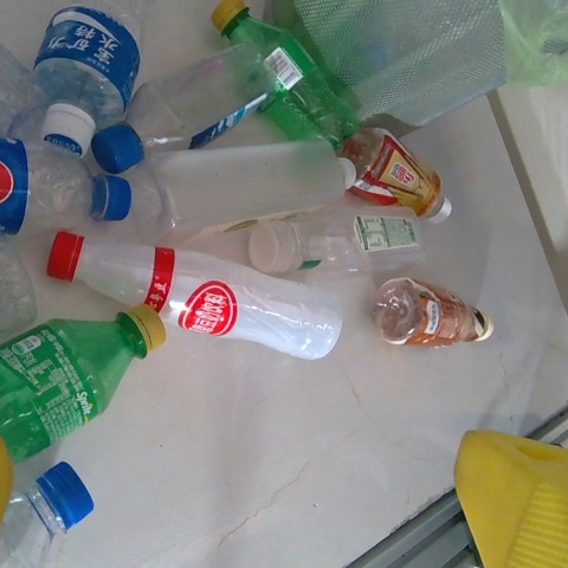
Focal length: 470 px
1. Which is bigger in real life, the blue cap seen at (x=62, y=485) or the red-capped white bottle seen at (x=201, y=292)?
the red-capped white bottle
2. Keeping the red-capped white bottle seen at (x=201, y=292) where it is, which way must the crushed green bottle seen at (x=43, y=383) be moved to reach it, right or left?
right
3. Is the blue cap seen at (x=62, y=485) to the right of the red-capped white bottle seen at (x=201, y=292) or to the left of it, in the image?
left
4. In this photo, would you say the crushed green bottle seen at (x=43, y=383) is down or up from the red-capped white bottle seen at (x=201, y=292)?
down
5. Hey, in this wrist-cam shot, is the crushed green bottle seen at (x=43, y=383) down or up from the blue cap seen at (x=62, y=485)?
up
